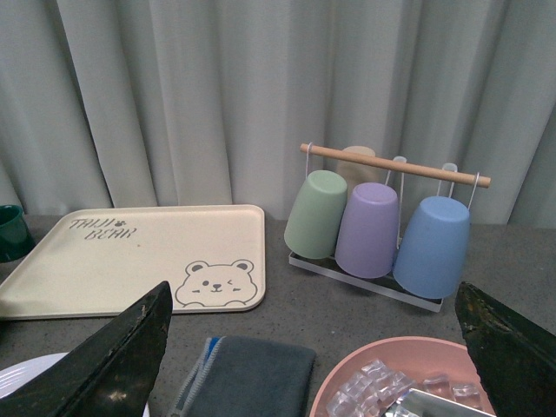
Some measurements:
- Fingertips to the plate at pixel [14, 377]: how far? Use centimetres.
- 39.8 centimetres.
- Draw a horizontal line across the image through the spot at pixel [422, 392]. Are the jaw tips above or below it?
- Above.
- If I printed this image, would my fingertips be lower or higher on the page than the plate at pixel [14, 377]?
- Higher.
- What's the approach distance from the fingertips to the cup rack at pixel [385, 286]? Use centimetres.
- 28.9 centimetres.
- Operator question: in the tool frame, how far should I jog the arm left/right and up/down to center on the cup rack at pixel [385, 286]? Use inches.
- Right 5.5 inches / down 10.2 inches.
